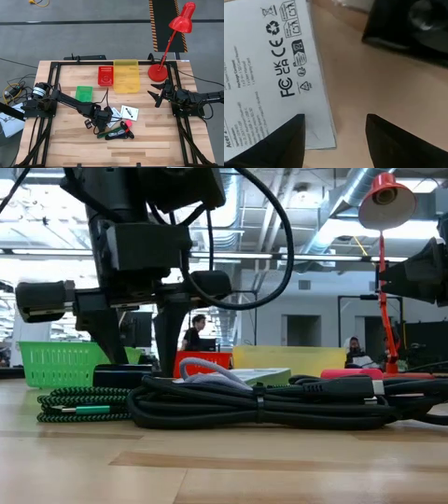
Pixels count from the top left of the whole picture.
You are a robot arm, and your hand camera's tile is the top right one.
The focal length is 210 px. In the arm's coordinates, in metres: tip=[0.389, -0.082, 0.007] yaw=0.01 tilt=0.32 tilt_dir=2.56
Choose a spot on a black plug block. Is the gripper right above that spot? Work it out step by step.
Black plug block: pixel (425, 17)
Where the gripper would land: (337, 123)
Offset right in the image ≈ 0.035 m
Offset up in the image ≈ 0.049 m
Image right, in the arm's axes = (cos(yaw), sin(yaw)) = (cos(0.01), sin(0.01)) = (1.000, 0.010)
Image up, in the arm's axes = (-sin(yaw), cos(yaw)) = (-0.010, 1.000)
Move = offset right × image right + offset up × image up = 0.035 × (1.000, 0.010) + 0.049 × (-0.010, 1.000) = (0.035, 0.049) m
New position = tip + move = (0.389, -0.082) + (0.035, 0.049) = (0.424, -0.033) m
Distance to move = √(0.035² + 0.049²) = 0.060 m
Lined up (within 0.02 m)? 0.060 ≥ 0.02, so no
